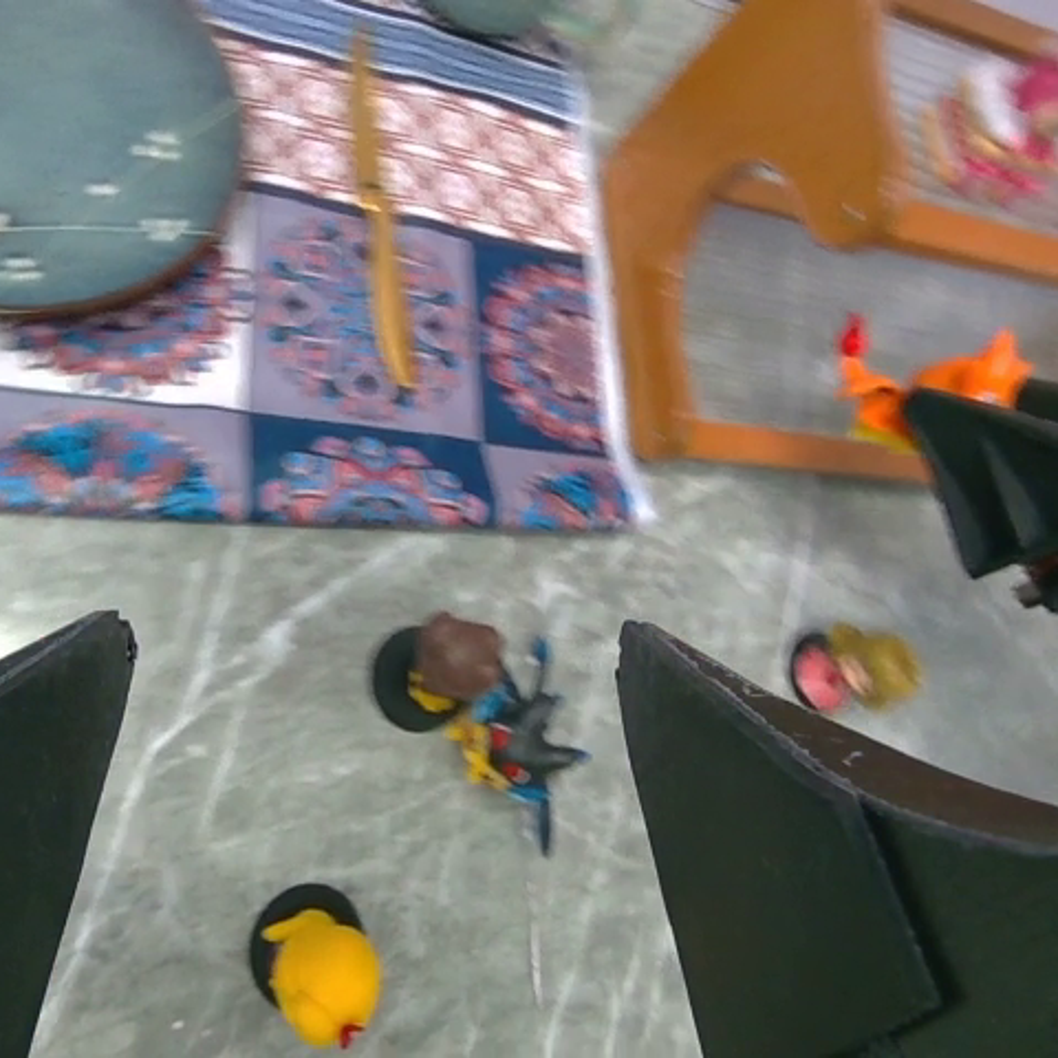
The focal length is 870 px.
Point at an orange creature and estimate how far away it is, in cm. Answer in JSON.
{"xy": [990, 375], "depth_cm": 34.3}
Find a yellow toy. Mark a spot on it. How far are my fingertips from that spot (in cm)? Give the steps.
Where the fingertips would meet: pixel (372, 637), depth ≈ 14.9 cm
Yellow toy: pixel (314, 964), depth ≈ 28.9 cm
Ahead = object depth − fingertip depth = 28.9 − 14.9 = 14.0 cm
Right of the fingertips ≈ -2.5 cm
Down from the fingertips ≈ 12.7 cm
Straight-line distance = √(ahead² + right² + down²) = √(14.0² + (-2.5)² + 12.7²) = 19.1 cm
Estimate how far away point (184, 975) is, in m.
0.322
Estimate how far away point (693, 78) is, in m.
0.431
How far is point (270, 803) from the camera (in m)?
0.349
